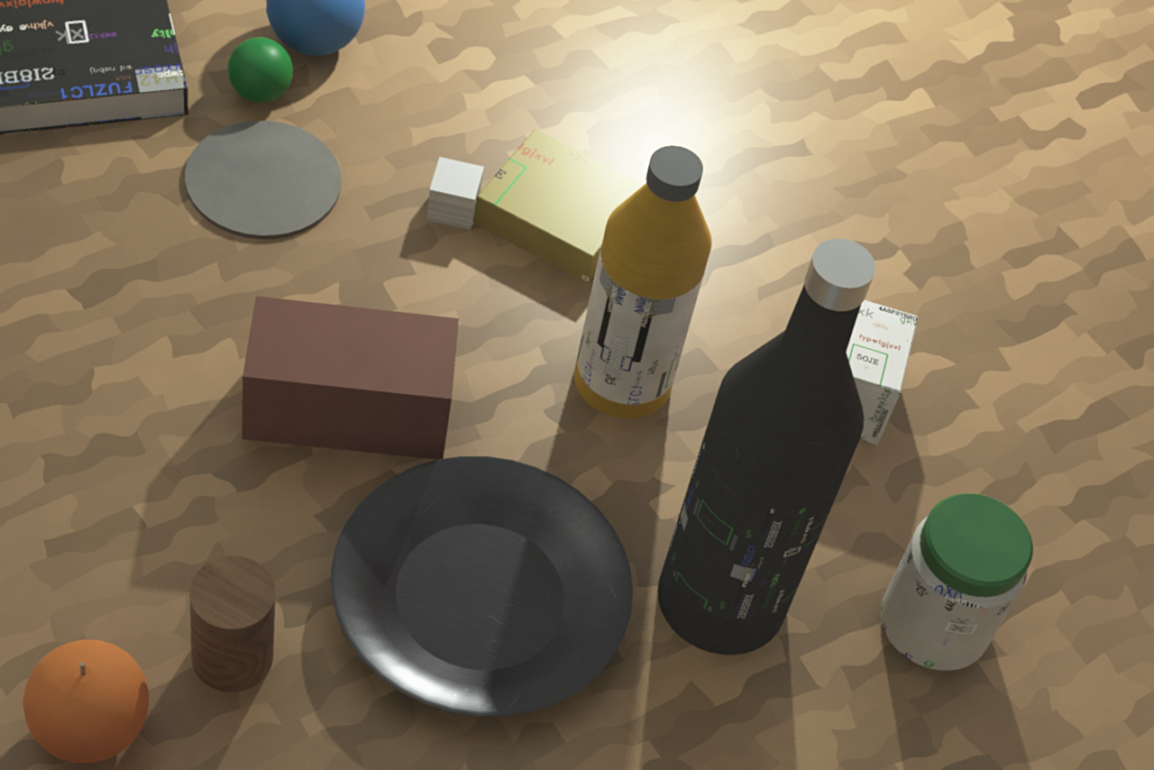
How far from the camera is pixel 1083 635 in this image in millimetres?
1217

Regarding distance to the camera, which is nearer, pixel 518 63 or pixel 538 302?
pixel 538 302

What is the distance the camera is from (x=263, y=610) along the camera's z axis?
3.532ft

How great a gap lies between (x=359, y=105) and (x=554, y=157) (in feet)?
0.473

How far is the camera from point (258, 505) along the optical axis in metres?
1.195

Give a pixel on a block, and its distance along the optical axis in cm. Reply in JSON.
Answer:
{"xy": [454, 193], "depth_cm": 132.1}

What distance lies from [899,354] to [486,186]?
0.941 feet

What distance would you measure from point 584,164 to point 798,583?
0.348 meters

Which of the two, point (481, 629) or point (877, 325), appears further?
point (877, 325)

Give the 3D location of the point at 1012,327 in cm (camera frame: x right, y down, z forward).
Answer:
(28.5, -3.7, 135.5)

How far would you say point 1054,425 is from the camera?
1310 mm

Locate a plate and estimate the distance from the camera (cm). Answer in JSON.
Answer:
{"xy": [481, 585], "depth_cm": 117.8}

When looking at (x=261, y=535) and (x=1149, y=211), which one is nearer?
(x=261, y=535)

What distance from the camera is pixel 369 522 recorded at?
3.866 feet

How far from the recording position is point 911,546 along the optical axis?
1.148m

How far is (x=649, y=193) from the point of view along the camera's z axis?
3.751ft

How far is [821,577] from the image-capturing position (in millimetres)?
1217

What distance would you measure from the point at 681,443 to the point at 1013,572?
0.233 meters

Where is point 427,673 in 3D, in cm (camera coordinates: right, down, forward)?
(-8.2, 15.8, 113.2)
